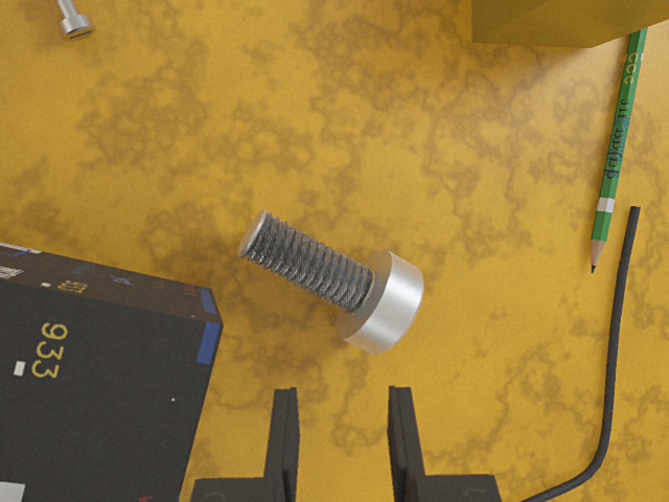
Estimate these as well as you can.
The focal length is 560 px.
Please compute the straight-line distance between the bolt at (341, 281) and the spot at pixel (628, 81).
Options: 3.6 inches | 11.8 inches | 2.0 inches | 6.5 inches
6.5 inches

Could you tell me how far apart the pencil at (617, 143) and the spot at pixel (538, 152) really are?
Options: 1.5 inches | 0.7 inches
1.5 inches

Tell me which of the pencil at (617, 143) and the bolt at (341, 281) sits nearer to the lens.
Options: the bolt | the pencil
the bolt

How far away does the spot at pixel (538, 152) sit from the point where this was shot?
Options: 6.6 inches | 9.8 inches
9.8 inches

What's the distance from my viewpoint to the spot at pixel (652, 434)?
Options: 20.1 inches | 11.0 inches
11.0 inches

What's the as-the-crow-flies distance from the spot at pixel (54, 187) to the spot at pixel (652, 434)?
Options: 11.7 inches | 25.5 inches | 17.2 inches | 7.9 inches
11.7 inches

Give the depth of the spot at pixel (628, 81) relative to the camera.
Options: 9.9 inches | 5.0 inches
9.9 inches

